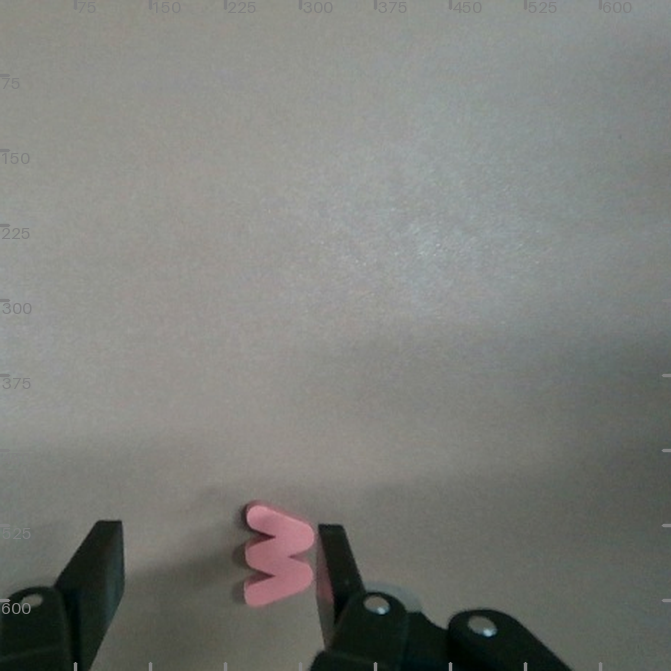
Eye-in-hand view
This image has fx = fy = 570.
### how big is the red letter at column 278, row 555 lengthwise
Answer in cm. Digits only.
3.2

